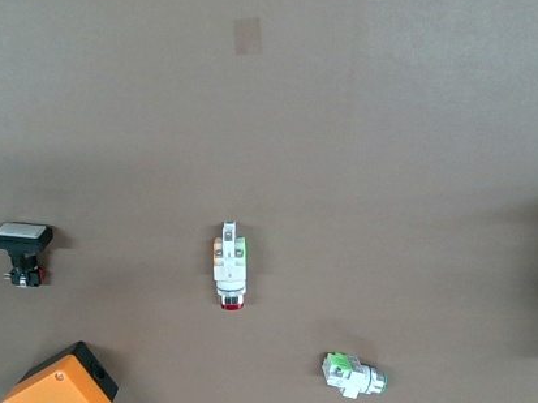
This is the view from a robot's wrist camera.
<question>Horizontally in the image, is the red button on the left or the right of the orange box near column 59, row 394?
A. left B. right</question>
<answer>B</answer>
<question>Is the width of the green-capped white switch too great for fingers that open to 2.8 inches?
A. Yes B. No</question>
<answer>B</answer>
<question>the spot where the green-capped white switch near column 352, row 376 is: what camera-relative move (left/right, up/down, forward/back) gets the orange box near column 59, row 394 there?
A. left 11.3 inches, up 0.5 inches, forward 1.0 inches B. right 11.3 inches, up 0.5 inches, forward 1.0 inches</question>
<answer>B</answer>
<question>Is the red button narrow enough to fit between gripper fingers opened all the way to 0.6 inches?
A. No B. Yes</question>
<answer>A</answer>
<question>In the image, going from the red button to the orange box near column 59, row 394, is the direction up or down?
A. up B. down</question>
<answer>B</answer>
